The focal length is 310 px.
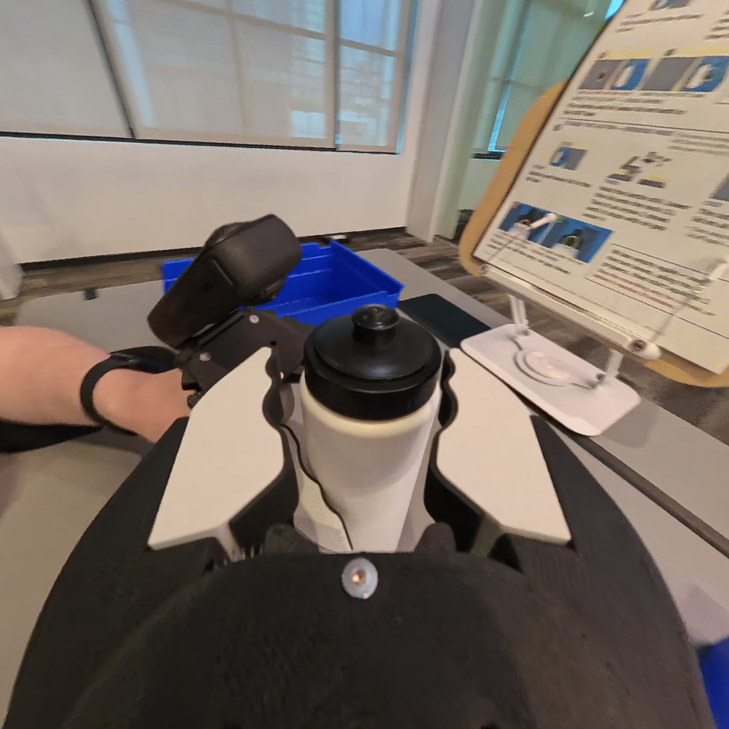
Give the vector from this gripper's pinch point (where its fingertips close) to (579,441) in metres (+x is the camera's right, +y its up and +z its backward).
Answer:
(0.266, -0.101, -0.230)

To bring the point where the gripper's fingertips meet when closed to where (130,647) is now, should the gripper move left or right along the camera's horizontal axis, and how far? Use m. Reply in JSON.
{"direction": "left", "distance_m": 0.031}

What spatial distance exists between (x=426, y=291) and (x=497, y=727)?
671 mm

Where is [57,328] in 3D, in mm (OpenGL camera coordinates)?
(-463, 55, -462)

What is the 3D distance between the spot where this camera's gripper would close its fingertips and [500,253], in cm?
35.0

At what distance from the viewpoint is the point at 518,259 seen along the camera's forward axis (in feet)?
1.28

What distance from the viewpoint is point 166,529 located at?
0.200 ft

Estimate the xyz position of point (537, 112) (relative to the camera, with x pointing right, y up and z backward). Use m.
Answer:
(0.214, 0.311, -0.378)

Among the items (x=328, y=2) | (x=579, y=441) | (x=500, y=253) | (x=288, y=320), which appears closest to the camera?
(x=288, y=320)

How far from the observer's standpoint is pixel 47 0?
5.259ft

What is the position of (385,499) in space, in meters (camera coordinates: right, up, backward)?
(0.011, -0.074, -0.169)

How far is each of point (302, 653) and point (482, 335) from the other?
0.55 metres

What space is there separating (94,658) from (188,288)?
0.405ft

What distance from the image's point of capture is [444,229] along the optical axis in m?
3.56

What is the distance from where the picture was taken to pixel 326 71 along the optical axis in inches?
95.78

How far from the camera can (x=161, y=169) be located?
7.107 ft

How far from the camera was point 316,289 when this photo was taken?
1.947 feet

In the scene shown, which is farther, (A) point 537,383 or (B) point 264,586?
(A) point 537,383

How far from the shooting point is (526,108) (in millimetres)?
3706

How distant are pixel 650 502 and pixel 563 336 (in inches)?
78.25

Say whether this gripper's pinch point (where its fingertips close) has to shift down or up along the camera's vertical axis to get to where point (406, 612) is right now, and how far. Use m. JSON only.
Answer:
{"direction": "down", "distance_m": 0.044}

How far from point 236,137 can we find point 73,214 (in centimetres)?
125.0

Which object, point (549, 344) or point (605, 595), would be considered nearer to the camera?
point (605, 595)

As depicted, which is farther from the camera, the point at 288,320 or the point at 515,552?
the point at 288,320

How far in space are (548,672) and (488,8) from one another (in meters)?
3.98

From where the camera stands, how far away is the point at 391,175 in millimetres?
3144

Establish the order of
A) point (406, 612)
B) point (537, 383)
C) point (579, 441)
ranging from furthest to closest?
point (537, 383) > point (579, 441) > point (406, 612)
